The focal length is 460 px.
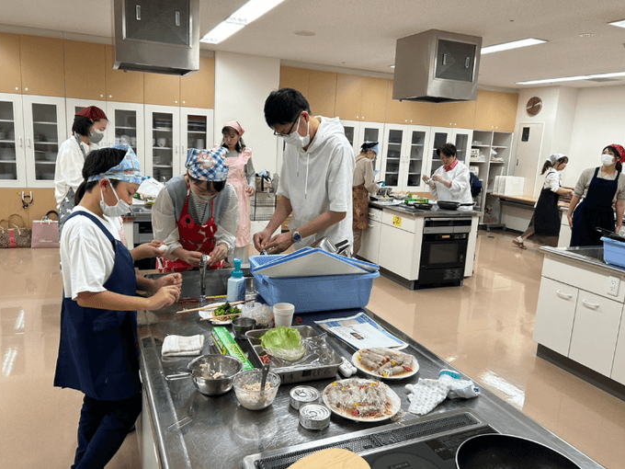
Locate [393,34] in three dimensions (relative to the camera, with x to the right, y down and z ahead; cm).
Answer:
(92, -226, 519)

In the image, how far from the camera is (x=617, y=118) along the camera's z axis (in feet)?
26.1

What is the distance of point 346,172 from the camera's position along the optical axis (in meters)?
2.30

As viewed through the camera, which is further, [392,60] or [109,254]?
[392,60]

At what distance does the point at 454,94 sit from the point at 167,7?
274 cm

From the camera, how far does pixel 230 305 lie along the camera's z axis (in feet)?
6.07

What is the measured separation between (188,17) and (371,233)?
337 centimetres

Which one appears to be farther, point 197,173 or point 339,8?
point 339,8

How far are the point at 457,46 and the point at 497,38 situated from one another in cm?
73

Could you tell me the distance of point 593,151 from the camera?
27.3 feet

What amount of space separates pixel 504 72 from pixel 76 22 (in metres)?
6.07

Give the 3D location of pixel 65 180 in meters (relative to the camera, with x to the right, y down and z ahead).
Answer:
(-2.11, -0.46, 3.95)

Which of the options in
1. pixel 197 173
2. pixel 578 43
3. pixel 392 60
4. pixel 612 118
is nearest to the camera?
pixel 197 173

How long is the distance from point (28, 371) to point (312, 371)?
8.10 feet

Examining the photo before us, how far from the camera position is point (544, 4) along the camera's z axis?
3855 mm

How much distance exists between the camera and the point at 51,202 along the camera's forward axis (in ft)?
20.7

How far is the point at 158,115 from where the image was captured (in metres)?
6.65

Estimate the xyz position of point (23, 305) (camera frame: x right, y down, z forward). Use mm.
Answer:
(-2514, 619, 4013)

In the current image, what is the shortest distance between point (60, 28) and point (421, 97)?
4.63 m

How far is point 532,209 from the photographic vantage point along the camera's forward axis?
328 inches

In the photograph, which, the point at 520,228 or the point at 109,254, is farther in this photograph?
the point at 520,228

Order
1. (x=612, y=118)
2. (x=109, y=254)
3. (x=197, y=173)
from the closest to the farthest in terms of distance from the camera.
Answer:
(x=109, y=254) < (x=197, y=173) < (x=612, y=118)

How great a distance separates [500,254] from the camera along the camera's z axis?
7030 millimetres
